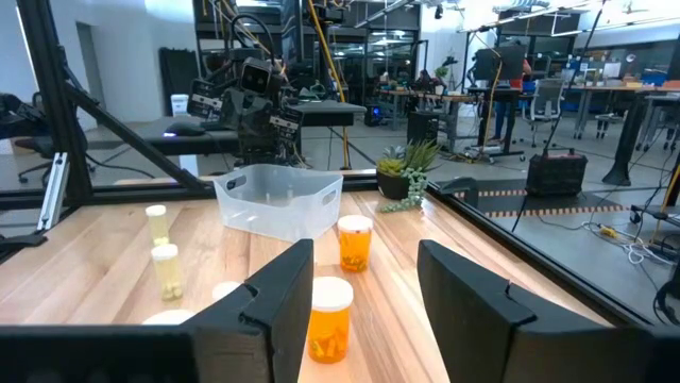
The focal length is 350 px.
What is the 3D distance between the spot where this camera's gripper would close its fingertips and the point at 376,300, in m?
0.313

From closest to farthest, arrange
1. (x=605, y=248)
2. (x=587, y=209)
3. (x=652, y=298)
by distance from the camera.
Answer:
(x=652, y=298) → (x=605, y=248) → (x=587, y=209)

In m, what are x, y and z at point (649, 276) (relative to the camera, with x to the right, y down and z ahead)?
(1.841, 0.490, 2.005)

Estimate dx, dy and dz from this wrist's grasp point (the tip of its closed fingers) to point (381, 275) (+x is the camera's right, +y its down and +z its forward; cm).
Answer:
(4.8, 9.0, 34.4)

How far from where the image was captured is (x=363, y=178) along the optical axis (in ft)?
2.744

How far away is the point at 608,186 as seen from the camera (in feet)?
11.388

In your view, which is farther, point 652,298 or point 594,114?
point 594,114

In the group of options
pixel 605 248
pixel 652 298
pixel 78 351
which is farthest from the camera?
pixel 605 248

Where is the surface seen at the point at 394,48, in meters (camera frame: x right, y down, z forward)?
(0.814, -2.070, 4.904)

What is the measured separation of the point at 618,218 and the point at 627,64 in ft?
9.147

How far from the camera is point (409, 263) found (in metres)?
0.484

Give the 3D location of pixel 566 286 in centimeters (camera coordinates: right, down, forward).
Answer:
(28.6, 11.7, 42.4)

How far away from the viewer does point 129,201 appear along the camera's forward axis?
686mm

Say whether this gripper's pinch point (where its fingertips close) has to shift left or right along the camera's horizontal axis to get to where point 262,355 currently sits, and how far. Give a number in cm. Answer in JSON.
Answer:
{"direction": "left", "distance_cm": 2.3}

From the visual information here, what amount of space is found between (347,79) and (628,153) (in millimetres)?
3412

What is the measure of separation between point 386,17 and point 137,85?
351.6cm

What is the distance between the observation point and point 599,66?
4482 mm

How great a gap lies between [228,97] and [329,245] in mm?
279

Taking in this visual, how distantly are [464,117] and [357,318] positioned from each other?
4619 millimetres

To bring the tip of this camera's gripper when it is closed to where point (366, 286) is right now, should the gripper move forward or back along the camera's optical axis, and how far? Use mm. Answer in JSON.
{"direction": "forward", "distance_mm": 320}

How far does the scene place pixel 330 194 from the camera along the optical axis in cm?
55.9

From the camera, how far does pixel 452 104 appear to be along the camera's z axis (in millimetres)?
4332

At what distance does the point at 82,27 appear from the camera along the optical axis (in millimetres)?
4190

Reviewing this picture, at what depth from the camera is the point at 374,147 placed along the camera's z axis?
4071mm

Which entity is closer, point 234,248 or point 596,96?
point 234,248

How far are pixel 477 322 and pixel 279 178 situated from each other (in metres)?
0.603

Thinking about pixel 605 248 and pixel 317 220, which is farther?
pixel 605 248
